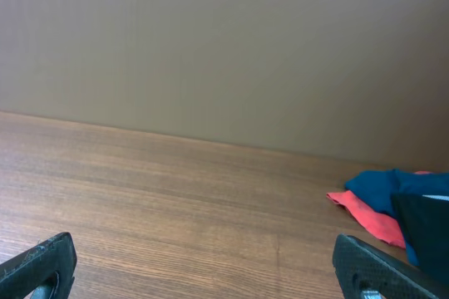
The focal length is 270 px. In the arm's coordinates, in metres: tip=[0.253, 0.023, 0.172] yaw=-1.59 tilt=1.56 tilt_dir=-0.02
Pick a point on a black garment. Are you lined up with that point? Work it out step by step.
Black garment: at (439, 223)
Going straight down, the gripper lands: below the picture
Gap right in the picture ≈ 0.312 m
Gap up in the picture ≈ 0.204 m
Picture right, in the arm's axes = (cos(yaw), sin(yaw)) = (cos(-1.59), sin(-1.59)) = (-0.019, -1.000)
Picture up, in the arm's axes = (-sin(yaw), cos(yaw)) = (1.000, -0.019)
Move = gap right × picture right + gap up × picture up = 0.312 × (-0.019, -1.000) + 0.204 × (1.000, -0.019) = (0.198, -0.316) m
Goal = tip + move = (0.253, 0.023) + (0.198, -0.316) = (0.451, -0.293) m
Length of the move = √(0.198² + (-0.316)²) = 0.373 m
Lined up (within 0.02 m)? 0.373 ≥ 0.02, so no
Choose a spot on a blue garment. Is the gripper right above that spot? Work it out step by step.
Blue garment: at (376, 183)
Going straight down, the gripper lands: below the picture
Gap right in the picture ≈ 0.290 m
Gap up in the picture ≈ 0.309 m
Picture right, in the arm's axes = (cos(yaw), sin(yaw)) = (cos(-1.59), sin(-1.59)) = (-0.019, -1.000)
Picture up, in the arm's axes = (-sin(yaw), cos(yaw)) = (1.000, -0.019)
Move = gap right × picture right + gap up × picture up = 0.290 × (-0.019, -1.000) + 0.309 × (1.000, -0.019) = (0.303, -0.296) m
Goal = tip + move = (0.253, 0.023) + (0.303, -0.296) = (0.556, -0.273) m
Length of the move = √(0.303² + (-0.296)²) = 0.424 m
Lined up (within 0.02 m)? 0.424 ≥ 0.02, so no
